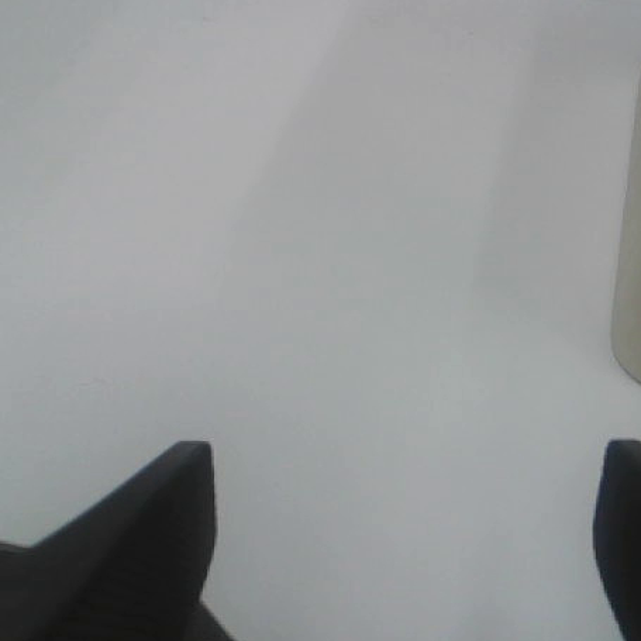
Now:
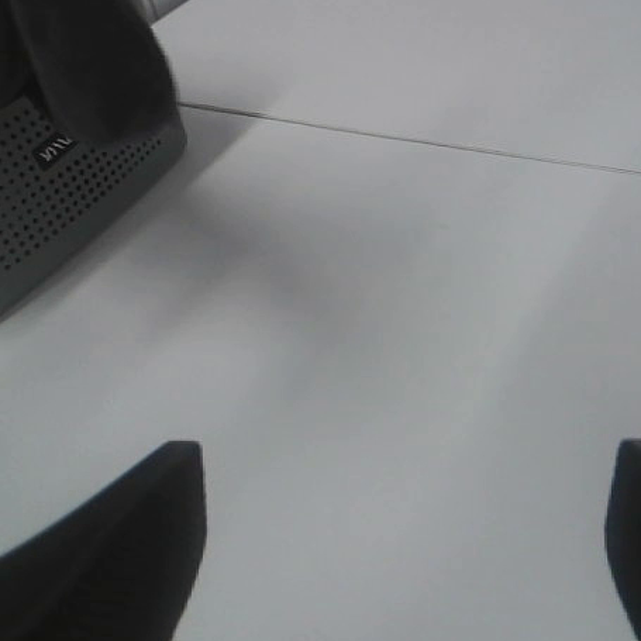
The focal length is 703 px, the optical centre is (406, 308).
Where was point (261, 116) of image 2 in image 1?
out of view
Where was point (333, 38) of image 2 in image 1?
out of view
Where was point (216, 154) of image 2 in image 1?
out of view
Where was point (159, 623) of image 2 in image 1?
on the gripper
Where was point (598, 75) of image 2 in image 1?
out of view
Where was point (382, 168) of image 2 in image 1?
out of view
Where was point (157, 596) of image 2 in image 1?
on the gripper
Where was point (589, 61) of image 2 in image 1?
out of view
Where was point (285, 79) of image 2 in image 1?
out of view
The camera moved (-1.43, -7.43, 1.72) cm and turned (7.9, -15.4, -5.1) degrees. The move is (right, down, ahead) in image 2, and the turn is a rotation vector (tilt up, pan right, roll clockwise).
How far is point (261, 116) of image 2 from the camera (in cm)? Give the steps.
In image 1: out of view, so can't triangulate
Estimated depth ≈ 62.5 cm
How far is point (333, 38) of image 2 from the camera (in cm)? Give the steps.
In image 1: out of view, so can't triangulate
Estimated depth ≈ 71.0 cm
